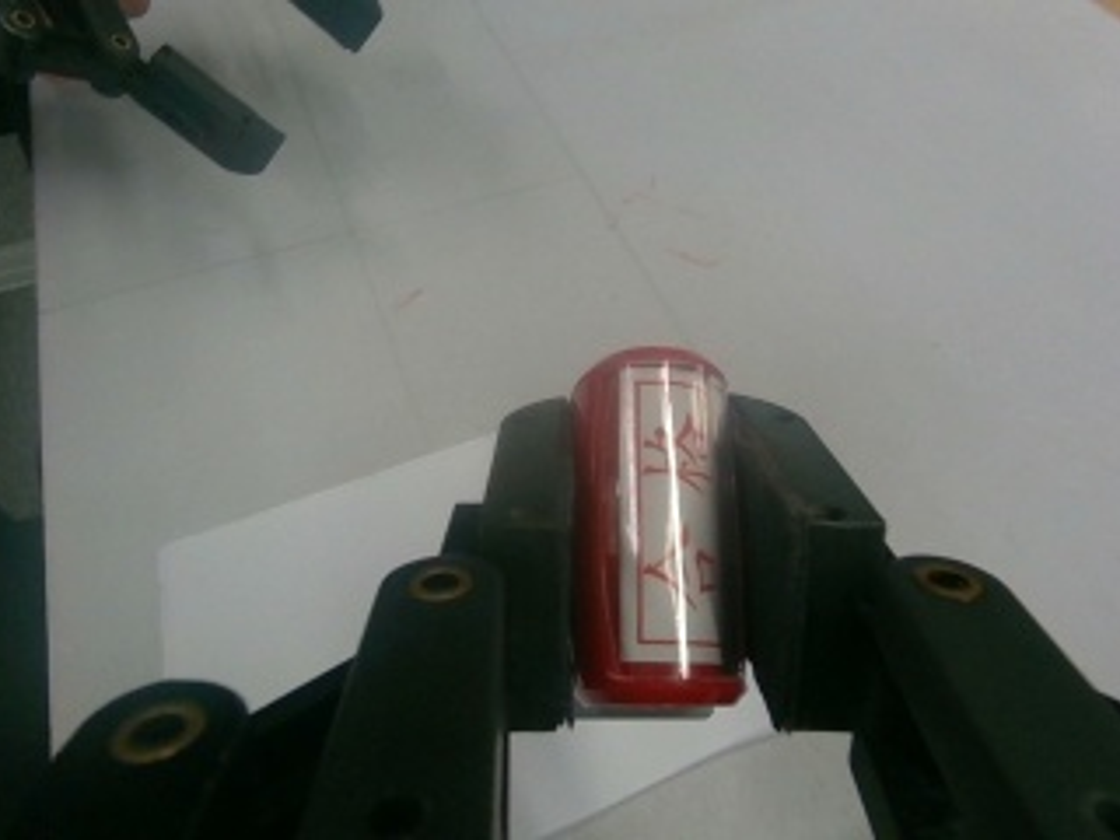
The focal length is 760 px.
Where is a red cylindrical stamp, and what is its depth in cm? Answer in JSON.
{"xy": [656, 519], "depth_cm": 8.9}
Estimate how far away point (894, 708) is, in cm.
7.0
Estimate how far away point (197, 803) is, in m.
0.05
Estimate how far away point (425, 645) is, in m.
0.06
